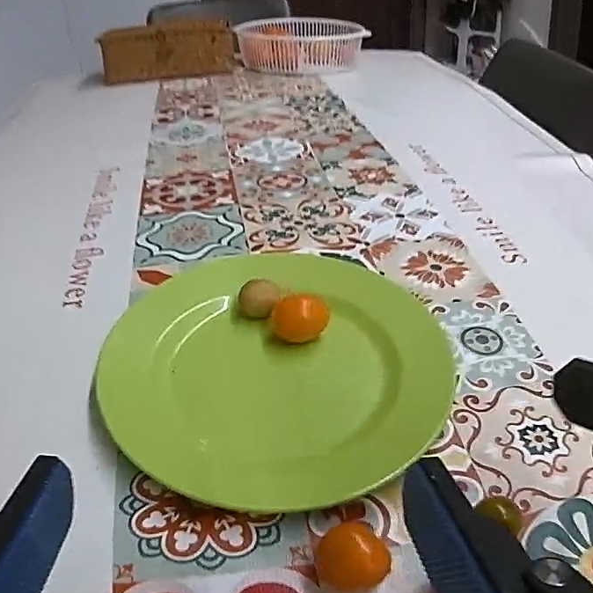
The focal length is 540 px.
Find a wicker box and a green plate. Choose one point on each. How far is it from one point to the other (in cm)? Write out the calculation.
Wicker box: pixel (187, 47), depth ≈ 90.3 cm
Green plate: pixel (236, 417), depth ≈ 30.7 cm
Offset across the image ≈ 56.7 cm
Depth offset = 90.3 - 30.7 = 59.6 cm
Distance = sqrt(offset across the image^2 + depth offset^2) = sqrt(56.7^2 + 59.6^2) = 82.3 cm
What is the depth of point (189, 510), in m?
0.266
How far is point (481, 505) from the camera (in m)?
0.231
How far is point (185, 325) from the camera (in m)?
0.363
